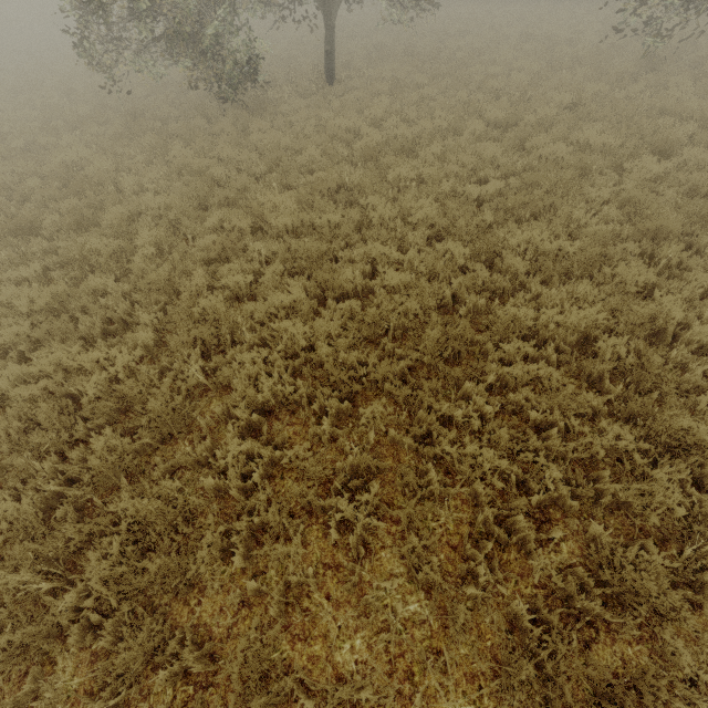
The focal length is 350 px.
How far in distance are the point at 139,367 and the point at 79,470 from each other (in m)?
1.47

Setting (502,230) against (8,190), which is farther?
(8,190)

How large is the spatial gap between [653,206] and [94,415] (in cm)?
965

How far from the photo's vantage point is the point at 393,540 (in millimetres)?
3697

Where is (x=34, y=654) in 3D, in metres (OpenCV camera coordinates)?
(-2.97, 2.80, 3.30)

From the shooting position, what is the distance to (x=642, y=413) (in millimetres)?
3941

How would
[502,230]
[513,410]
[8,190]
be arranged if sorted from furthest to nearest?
[8,190]
[502,230]
[513,410]

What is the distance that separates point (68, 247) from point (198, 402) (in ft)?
17.7

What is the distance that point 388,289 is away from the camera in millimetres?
6051

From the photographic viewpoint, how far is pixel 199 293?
19.3 feet

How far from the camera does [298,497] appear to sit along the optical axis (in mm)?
3990

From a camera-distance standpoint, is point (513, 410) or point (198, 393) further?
point (198, 393)

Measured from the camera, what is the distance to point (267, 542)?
3.78m

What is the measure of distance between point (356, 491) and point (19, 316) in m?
6.71

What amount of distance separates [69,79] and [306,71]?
13040mm

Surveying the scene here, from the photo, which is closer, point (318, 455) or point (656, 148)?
point (318, 455)

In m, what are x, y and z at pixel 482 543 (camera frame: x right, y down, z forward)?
(1.27, 1.87, 3.50)

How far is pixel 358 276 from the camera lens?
602cm

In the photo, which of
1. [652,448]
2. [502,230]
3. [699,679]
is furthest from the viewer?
[502,230]

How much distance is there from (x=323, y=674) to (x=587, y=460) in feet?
11.0

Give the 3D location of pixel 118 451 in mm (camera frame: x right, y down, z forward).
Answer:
(-2731, 1138, 4113)

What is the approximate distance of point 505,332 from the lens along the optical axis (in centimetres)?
506

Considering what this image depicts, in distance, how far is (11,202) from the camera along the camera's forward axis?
30.4ft
